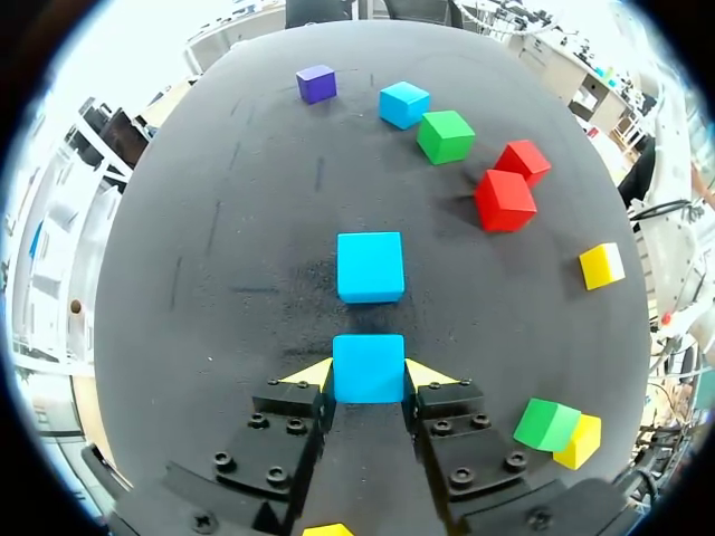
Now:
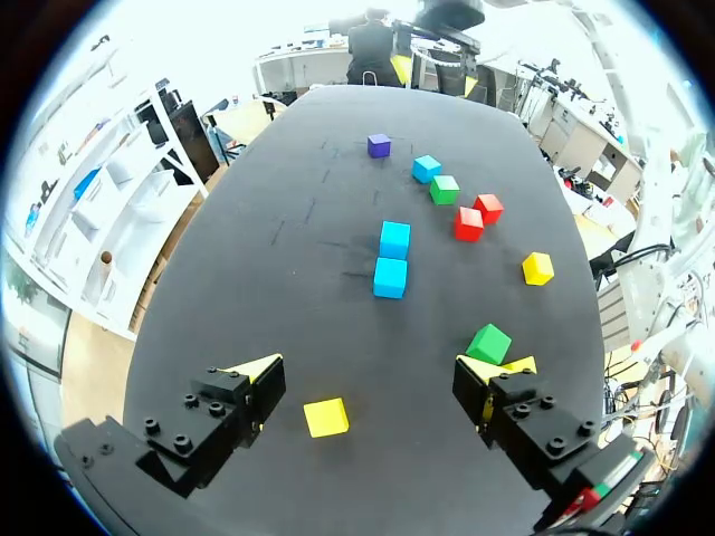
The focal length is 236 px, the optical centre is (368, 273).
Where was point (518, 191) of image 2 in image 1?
[542, 131]
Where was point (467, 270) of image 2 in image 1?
[511, 294]
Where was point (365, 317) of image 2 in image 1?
[345, 429]
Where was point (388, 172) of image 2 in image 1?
[337, 120]
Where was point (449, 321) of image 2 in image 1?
[489, 398]
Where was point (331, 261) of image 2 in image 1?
[259, 331]
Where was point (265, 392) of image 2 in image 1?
on the gripper
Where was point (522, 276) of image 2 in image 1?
[581, 278]
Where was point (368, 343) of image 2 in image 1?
[359, 464]
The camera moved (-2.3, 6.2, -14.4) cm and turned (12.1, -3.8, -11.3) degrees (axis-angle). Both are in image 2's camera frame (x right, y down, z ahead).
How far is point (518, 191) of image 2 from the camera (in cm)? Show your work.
In image 1: (542, 131)
Lens distortion: too large to triangulate
Estimated depth ≈ 33.9 cm
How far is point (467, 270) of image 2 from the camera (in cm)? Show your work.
In image 1: (511, 294)
Lens distortion: too large to triangulate
Estimated depth ≈ 26.4 cm
